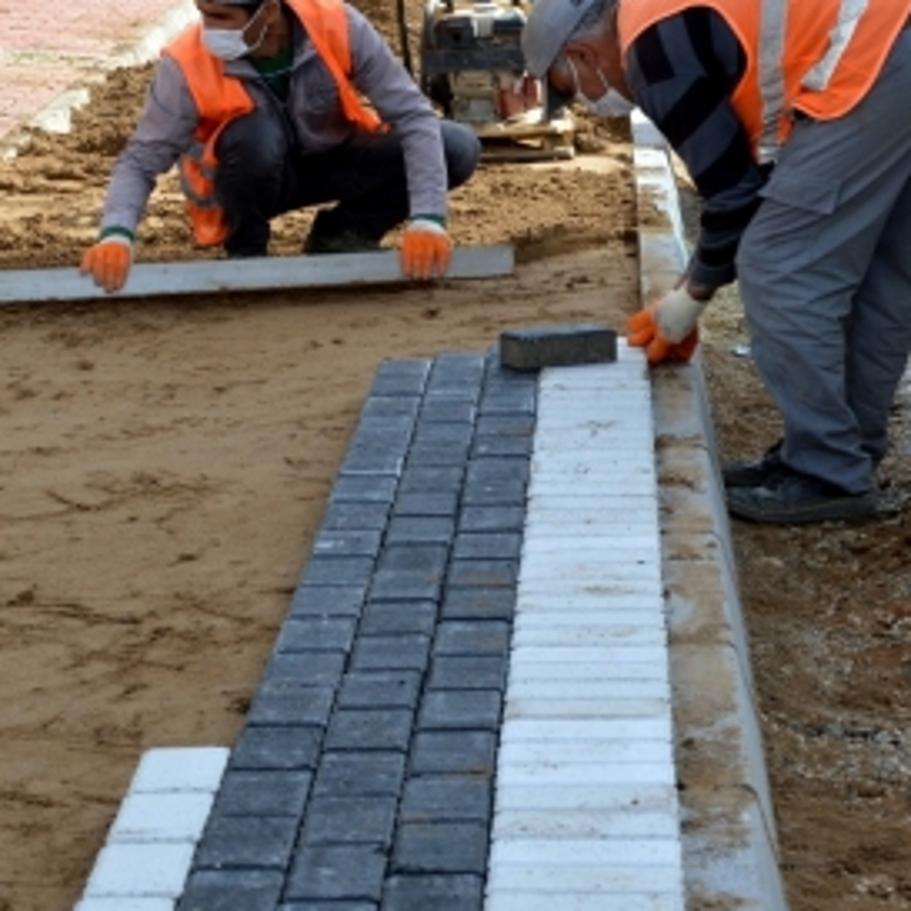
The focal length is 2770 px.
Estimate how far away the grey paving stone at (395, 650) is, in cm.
469.5
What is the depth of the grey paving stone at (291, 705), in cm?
444.9
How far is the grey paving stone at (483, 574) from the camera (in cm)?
516.4
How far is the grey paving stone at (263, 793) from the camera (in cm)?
406.4
